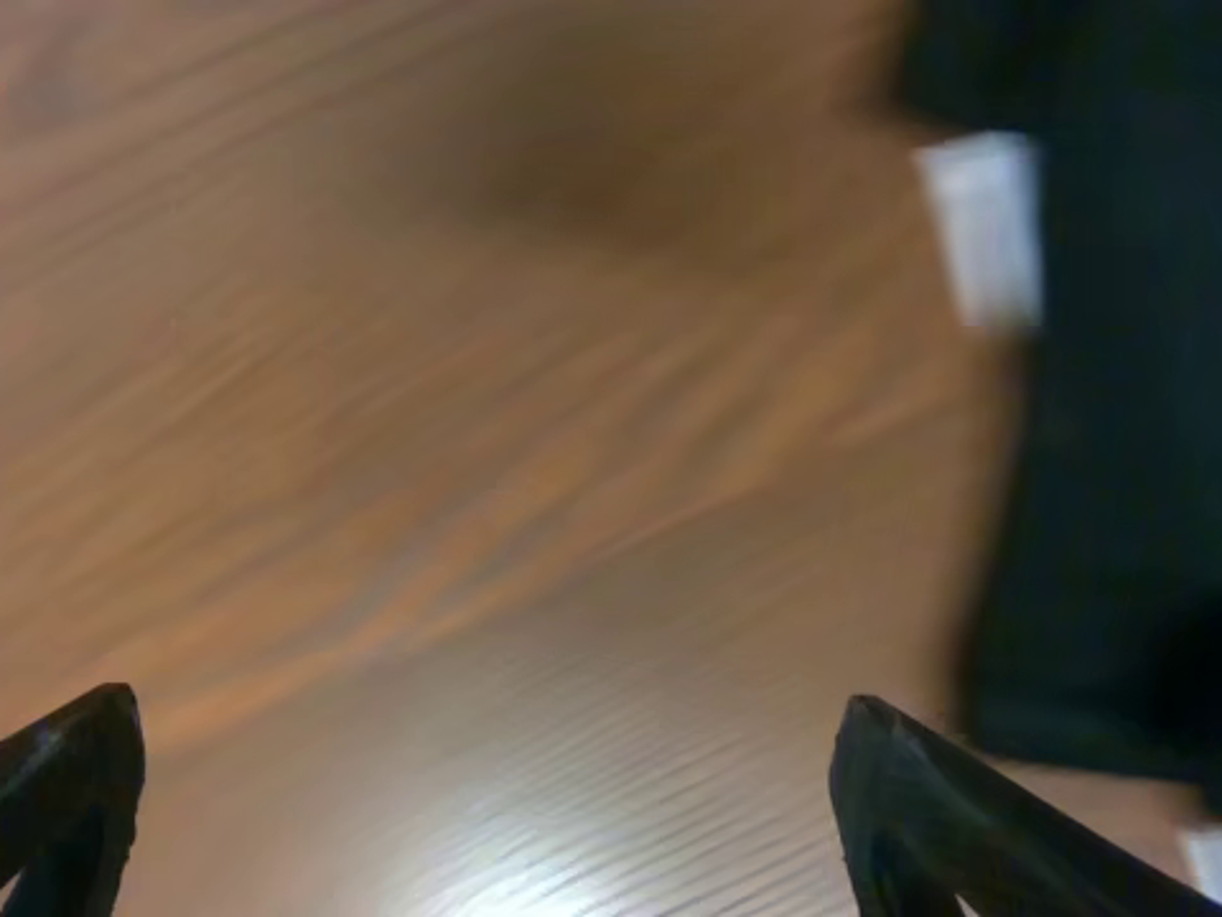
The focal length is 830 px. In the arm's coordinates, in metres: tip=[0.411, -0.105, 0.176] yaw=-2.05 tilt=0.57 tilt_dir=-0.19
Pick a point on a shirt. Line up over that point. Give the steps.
Shirt: at (1146, 434)
Where the gripper would land: (590, 623)
Error right in the picture ≈ 0.171 m
Error up in the picture ≈ 0.061 m
Picture right, in the arm's axes = (cos(yaw), sin(yaw)) = (cos(-2.05), sin(-2.05)) = (-0.461, -0.887)
Picture up, in the arm's axes = (-sin(yaw), cos(yaw)) = (0.887, -0.461)
Move = error right × picture right + error up × picture up = 0.171 × (-0.461, -0.887) + 0.061 × (0.887, -0.461) = (-0.025, -0.180) m
Target = tip + move = (0.411, -0.105) + (-0.025, -0.180) = (0.386, -0.285) m
Distance to move = √((-0.025)² + (-0.180)²) = 0.182 m
Lined up to begin with (within 0.02 m)? 0.182 ≥ 0.02, so no
